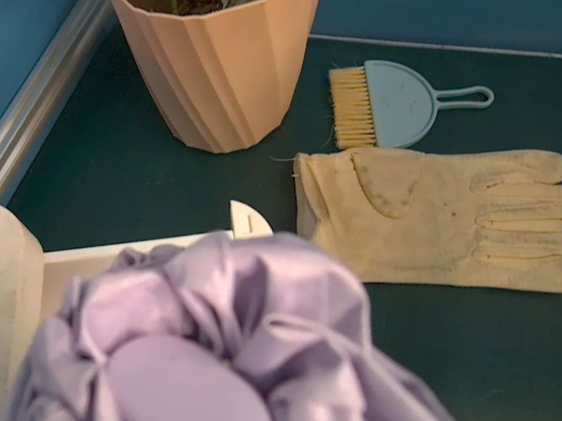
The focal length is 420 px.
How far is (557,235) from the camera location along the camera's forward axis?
0.450 metres

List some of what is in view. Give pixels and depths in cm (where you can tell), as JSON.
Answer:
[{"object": "glove", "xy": [437, 223], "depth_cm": 45.1}, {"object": "lilac umbrella", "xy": [190, 413]}, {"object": "pot", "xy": [217, 67], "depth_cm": 36.5}]

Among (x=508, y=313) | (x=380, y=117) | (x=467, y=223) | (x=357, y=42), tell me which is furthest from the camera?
(x=357, y=42)

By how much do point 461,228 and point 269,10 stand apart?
258 millimetres

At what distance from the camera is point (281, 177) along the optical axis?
0.475 meters

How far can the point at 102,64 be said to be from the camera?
1.792 feet

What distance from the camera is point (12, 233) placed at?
154 millimetres

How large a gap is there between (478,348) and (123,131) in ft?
1.351

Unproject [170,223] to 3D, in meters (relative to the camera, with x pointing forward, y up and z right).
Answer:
(0.437, -0.013, -0.120)

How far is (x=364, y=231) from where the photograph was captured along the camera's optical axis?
17.31 inches

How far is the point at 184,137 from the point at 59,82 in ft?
0.538

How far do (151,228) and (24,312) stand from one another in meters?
0.292

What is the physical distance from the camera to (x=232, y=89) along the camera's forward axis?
0.390m

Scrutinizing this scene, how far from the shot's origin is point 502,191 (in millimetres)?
470

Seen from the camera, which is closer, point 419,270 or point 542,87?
point 419,270

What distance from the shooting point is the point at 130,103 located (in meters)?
0.517

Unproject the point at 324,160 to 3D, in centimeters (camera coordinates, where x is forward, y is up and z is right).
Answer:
(47.3, 4.7, 3.7)

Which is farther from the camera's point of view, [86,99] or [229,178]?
[86,99]
